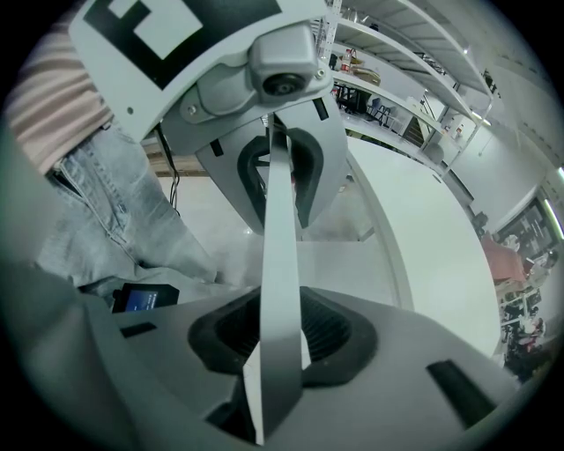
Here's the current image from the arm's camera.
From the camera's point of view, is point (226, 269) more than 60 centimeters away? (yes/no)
Yes.
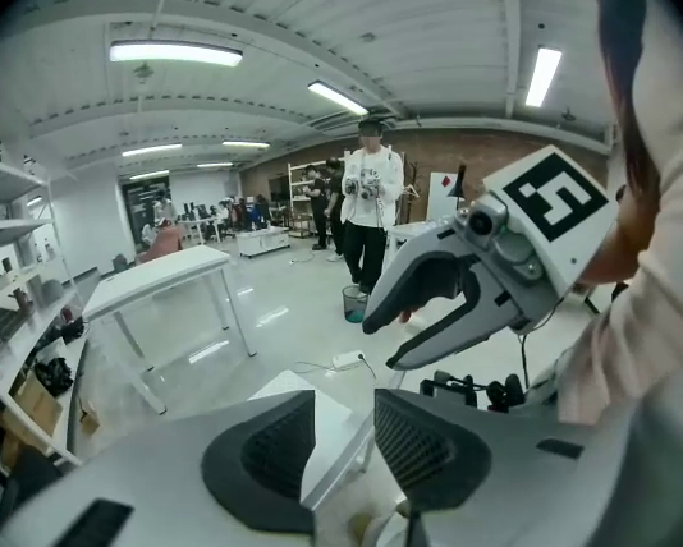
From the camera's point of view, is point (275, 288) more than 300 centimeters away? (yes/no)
No.
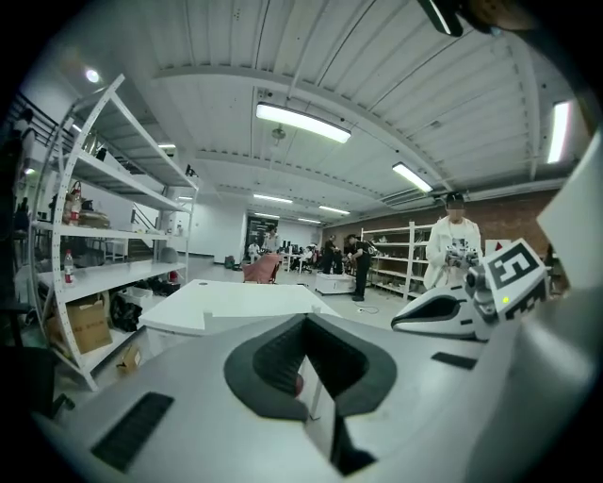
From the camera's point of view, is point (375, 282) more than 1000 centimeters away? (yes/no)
No.
